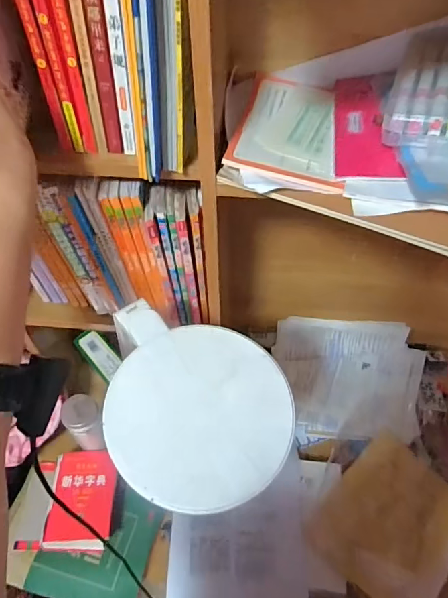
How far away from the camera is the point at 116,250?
0.53 meters

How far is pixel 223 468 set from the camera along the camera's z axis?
1.188ft

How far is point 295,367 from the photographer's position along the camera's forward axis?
0.87m

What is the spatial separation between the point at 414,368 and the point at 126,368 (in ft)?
2.12

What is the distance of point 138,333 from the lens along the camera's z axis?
0.43 m

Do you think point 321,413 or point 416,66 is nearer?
point 416,66

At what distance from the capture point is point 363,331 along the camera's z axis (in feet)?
2.79

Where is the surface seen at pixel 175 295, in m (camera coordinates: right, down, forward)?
(-0.065, -0.003, 0.581)

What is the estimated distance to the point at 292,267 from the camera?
0.78 m

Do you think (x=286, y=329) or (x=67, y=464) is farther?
(x=286, y=329)

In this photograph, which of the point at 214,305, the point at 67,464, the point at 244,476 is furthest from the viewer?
the point at 67,464

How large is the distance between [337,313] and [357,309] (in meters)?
0.04

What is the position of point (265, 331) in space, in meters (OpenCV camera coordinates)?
(0.087, 0.069, 0.885)

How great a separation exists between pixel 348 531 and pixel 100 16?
2.296ft

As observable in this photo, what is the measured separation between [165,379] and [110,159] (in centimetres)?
24.0

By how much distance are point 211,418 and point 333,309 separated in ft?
1.71

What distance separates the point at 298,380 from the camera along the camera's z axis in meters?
0.85

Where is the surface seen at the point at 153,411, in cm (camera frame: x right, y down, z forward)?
(-6.4, 10.3, 38.3)

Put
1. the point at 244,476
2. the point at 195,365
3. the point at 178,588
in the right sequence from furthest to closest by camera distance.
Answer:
the point at 178,588 → the point at 195,365 → the point at 244,476

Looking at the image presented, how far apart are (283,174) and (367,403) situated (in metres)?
0.56

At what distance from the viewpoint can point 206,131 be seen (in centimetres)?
39.2

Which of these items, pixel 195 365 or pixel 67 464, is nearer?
pixel 195 365

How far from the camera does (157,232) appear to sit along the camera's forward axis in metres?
0.50
